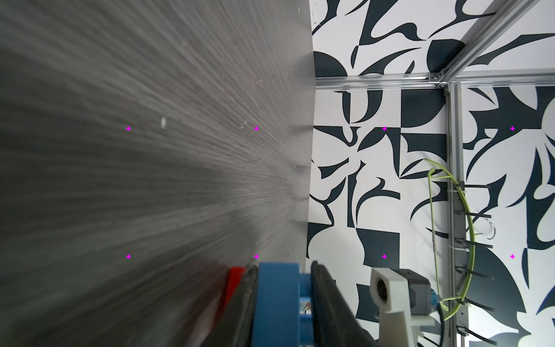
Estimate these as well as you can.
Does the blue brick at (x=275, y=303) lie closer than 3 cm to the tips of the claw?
Yes

